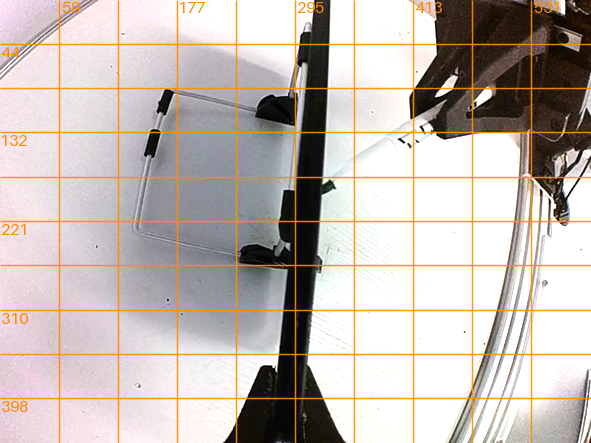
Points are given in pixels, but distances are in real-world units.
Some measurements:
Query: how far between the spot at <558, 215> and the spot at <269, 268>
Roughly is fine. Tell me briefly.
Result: About 21 in apart.
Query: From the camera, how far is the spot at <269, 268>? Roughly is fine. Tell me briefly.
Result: Maybe 11 in.
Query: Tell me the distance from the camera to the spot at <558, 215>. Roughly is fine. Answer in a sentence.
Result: Its depth is about 17 in.
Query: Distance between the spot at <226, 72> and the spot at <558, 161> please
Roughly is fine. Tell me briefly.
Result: Best guess: 24 in.
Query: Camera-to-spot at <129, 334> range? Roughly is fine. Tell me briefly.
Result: Estimated at 9 in.
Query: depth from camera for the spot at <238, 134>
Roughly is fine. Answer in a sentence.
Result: I'd say 12 in.
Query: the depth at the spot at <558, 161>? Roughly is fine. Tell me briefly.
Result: 17 in.
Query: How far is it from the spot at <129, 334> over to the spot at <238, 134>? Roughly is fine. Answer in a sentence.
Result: My estimate is 9 in.
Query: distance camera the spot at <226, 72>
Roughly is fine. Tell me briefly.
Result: About 13 in.
